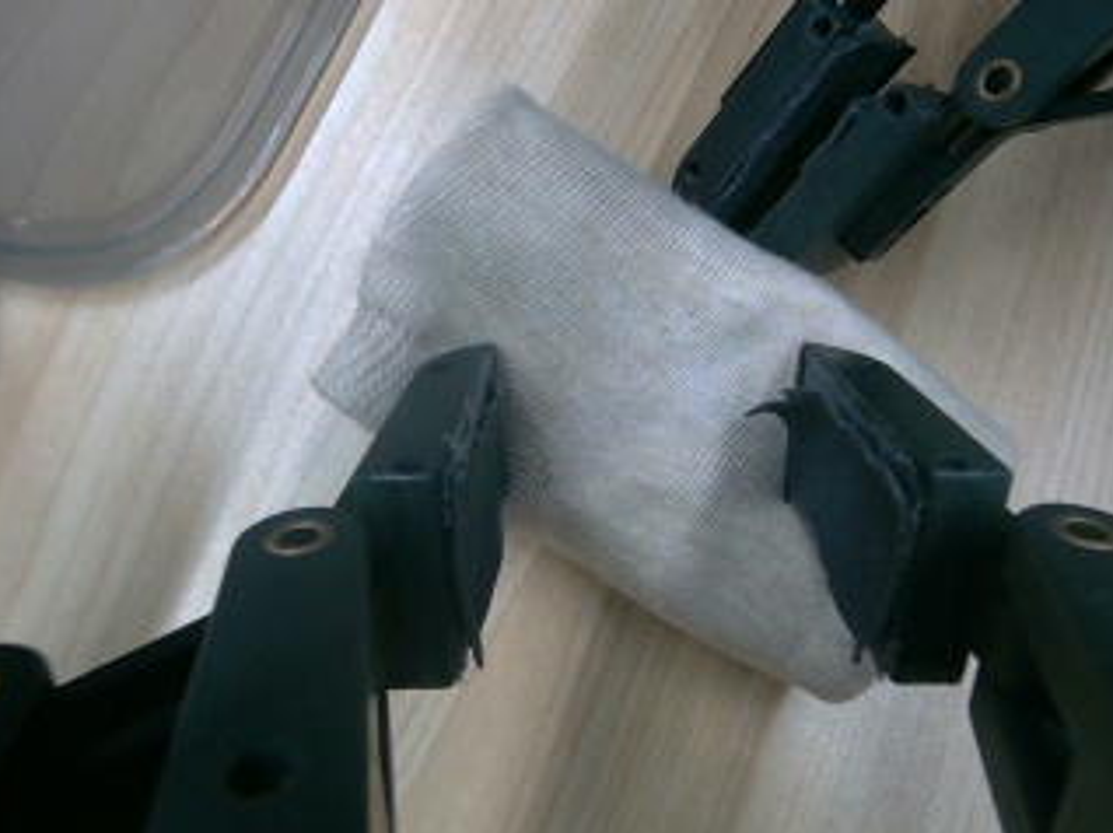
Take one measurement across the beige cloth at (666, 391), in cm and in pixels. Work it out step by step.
Physical size ≈ 4.8 cm
Edge pixels: (567, 550), (754, 250)
Apparent size = √((754 - 567)² + (550 - 250)²) = 354 px
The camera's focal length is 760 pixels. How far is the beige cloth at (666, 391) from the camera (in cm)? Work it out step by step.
Distance from the camera = focal length × physical size / apparent size = 760 × 4.8 / 354 = 10.3 cm
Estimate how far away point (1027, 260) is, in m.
0.138
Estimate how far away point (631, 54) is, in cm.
14.8
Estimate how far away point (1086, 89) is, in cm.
9.2
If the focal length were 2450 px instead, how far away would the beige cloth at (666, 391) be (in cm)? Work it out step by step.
Distance from the camera = focal length × physical size / apparent size = 2450 × 4.8 / 354 = 33.2 cm
